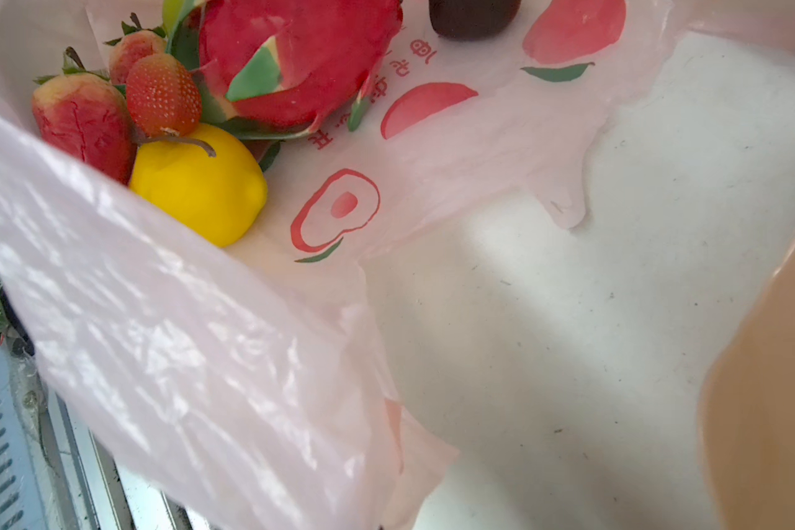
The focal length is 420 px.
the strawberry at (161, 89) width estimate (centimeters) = 3.5
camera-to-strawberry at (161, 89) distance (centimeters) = 20.5
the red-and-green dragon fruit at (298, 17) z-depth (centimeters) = 21.1
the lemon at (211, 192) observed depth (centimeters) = 22.9
